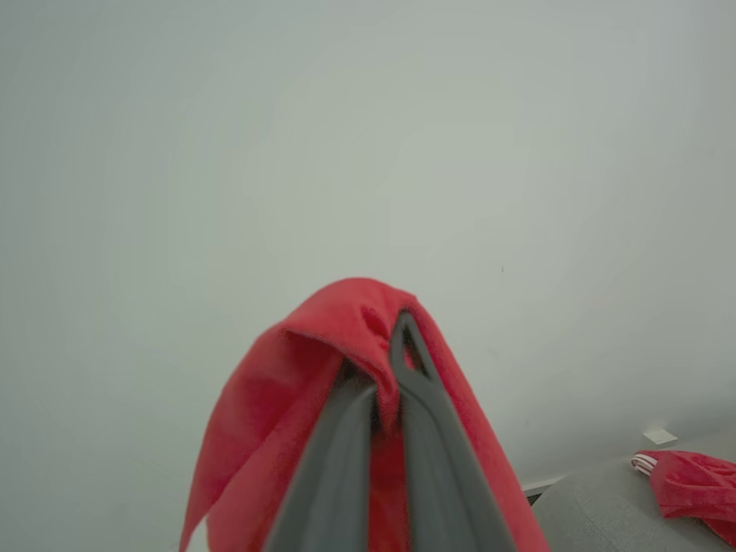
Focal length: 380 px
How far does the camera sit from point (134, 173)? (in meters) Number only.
0.462
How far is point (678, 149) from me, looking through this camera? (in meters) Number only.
0.683
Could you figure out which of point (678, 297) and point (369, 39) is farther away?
point (678, 297)
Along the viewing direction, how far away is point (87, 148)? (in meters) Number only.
0.441
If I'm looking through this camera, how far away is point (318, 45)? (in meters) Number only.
0.476
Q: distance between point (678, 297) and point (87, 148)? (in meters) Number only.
1.116
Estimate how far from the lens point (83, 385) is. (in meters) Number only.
0.513
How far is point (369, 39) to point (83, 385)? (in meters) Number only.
0.609
